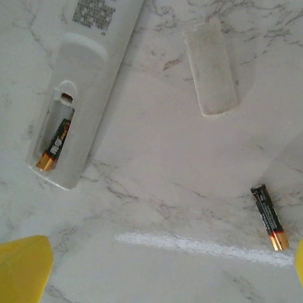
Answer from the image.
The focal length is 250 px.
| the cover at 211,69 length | 6.0 centimetres |
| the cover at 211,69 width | 2.4 centimetres |
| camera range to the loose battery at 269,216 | 15.9 centimetres |
